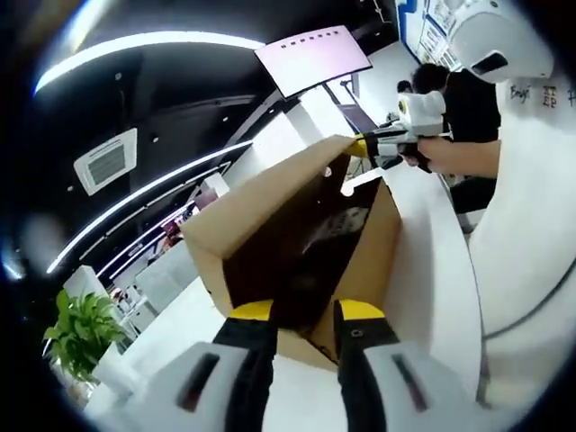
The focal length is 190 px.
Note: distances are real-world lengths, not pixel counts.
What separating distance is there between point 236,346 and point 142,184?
14.267 feet

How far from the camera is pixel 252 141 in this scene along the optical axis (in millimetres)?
5397

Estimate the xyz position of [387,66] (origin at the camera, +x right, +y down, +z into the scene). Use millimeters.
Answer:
(1983, -3540, 3005)

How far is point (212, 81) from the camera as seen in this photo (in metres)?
2.08

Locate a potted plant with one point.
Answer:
(76, 328)

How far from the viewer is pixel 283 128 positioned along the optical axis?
191.65 inches

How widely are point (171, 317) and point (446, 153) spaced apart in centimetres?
101.0

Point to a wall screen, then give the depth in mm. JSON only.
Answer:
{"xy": [310, 58], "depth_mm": 746}

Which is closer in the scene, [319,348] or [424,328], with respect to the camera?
[319,348]

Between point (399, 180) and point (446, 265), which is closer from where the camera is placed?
point (446, 265)

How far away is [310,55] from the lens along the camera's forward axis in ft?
2.42

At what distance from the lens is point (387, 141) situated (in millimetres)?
264

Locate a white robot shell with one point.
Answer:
[495,40]

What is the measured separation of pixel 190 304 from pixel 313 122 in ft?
16.05

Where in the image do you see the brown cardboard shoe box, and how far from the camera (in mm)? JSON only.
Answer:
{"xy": [364, 270], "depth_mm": 174}

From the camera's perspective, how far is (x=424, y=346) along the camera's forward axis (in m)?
0.12

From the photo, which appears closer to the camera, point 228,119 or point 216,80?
point 216,80

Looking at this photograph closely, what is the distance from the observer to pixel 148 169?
8.661 feet

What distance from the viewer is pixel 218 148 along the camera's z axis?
4.72m

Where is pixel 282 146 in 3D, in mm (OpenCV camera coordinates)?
(-576, -2066, 5155)

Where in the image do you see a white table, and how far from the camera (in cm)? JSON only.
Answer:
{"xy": [432, 270], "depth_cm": 18.7}

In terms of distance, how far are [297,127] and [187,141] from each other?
9.439 feet
